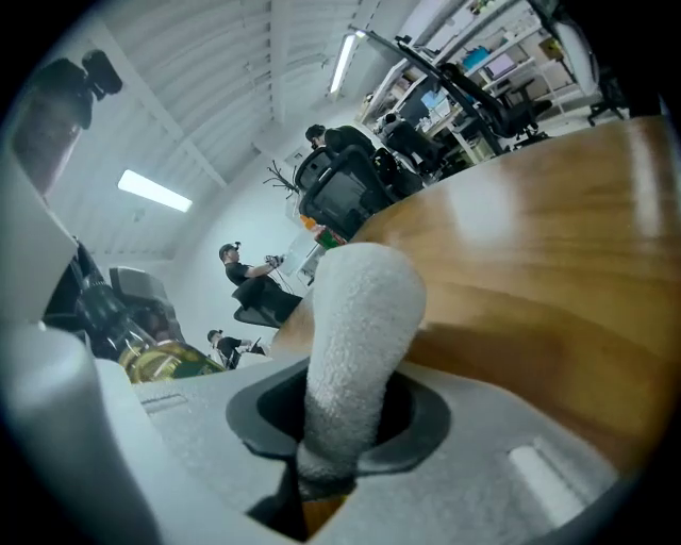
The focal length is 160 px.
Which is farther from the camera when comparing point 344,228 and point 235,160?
point 235,160

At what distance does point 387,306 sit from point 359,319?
0.59 inches

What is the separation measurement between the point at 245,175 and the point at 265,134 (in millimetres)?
879

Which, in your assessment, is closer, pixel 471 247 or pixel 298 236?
pixel 471 247

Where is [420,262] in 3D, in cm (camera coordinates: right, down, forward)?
(9.1, -1.4, 17.7)

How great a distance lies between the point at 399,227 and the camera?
302 mm

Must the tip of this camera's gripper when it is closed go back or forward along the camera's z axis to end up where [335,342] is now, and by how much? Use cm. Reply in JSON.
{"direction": "back", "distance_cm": 3.3}

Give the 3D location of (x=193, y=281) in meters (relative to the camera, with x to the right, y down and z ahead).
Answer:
(-2.751, 0.137, 2.335)

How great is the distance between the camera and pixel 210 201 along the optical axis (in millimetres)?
2321

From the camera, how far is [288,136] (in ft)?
7.872

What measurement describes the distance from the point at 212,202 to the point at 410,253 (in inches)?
138.11

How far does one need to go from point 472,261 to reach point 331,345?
13.2cm

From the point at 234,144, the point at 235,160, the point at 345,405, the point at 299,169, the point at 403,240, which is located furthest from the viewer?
the point at 235,160

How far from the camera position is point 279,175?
153.2 cm

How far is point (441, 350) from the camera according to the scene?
9.3cm

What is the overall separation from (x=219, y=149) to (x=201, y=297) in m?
2.545

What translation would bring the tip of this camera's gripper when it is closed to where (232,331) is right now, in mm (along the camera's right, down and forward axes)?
(-2010, 1000, 2419)

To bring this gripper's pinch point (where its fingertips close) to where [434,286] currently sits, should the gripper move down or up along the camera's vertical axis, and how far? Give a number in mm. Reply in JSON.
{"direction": "up", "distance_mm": 41}

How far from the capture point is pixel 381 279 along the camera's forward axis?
7.3 cm

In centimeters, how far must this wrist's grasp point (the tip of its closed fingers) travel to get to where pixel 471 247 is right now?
14.9

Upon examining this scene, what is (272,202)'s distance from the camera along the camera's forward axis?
257.2 cm

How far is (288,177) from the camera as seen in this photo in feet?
8.100

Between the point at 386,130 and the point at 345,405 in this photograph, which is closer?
the point at 345,405

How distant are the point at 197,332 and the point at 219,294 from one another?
97.6 cm

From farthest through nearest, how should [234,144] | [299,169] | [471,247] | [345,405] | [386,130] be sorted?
1. [234,144]
2. [386,130]
3. [299,169]
4. [471,247]
5. [345,405]

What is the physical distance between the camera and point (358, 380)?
71 mm

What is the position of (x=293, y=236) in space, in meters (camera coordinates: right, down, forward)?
(-0.861, -0.649, 2.694)
